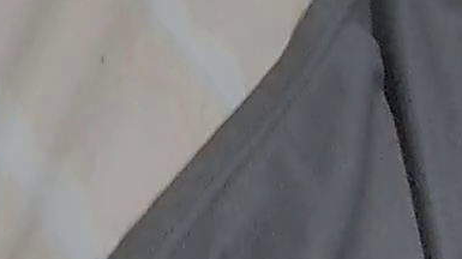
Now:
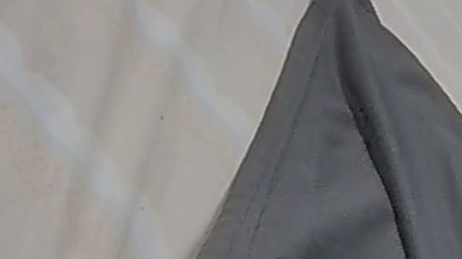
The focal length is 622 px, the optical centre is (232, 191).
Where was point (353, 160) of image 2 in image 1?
[363, 101]
